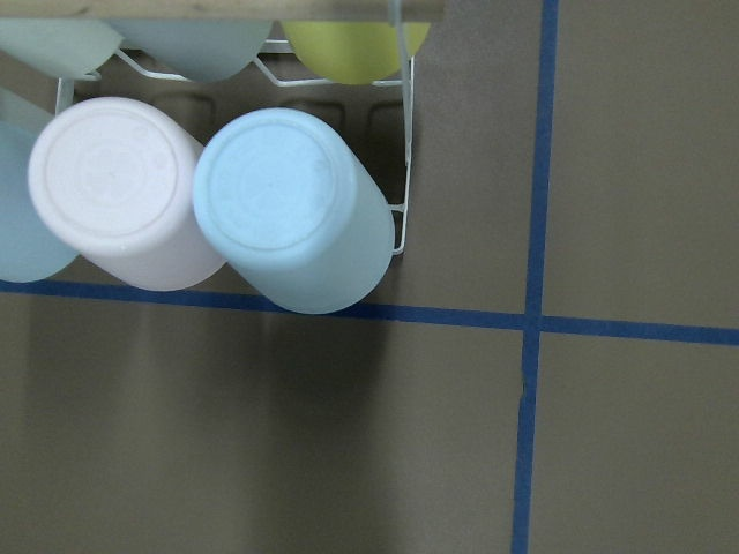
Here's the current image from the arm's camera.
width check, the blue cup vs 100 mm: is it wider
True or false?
false
